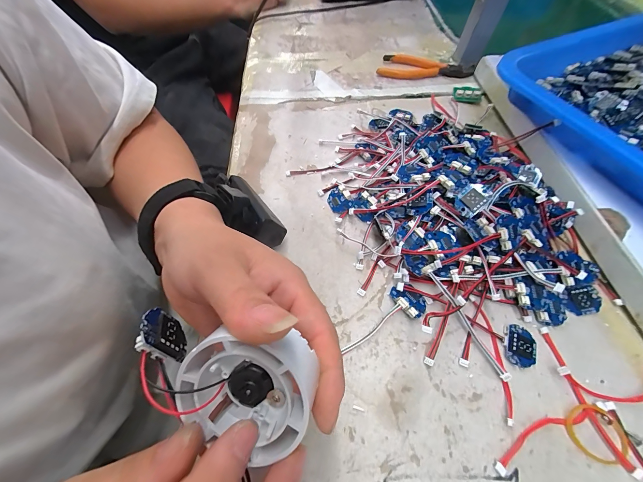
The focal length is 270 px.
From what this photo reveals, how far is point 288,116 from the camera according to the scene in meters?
0.34

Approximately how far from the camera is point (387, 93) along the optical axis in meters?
0.37

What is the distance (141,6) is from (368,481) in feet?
2.56

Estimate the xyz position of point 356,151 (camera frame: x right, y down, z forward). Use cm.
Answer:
(3.8, -9.8, 29.7)

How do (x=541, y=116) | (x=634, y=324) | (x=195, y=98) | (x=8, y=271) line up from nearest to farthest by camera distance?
1. (x=8, y=271)
2. (x=634, y=324)
3. (x=541, y=116)
4. (x=195, y=98)

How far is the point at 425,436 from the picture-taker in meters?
0.17

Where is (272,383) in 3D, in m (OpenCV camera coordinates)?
(-0.020, 0.058, 0.110)

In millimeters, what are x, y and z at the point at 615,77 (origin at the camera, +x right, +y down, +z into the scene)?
(337, -187, 309)

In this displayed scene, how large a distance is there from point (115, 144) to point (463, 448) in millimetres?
338

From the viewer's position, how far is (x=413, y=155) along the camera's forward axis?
0.28 m

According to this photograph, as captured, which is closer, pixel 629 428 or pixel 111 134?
pixel 629 428

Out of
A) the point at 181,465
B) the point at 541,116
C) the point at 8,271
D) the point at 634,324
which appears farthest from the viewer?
the point at 541,116

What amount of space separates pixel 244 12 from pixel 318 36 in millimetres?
171

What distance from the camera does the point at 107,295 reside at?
0.16 metres

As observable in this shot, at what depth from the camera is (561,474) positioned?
16.2 cm

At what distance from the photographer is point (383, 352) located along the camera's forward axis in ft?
0.64

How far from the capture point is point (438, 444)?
16.8 centimetres

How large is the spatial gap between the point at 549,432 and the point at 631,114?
1.021 ft

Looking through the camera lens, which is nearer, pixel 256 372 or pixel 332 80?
pixel 256 372

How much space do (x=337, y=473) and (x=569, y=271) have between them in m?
0.22

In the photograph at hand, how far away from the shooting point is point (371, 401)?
17.9cm

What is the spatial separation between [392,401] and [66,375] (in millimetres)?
190

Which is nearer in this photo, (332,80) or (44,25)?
(44,25)
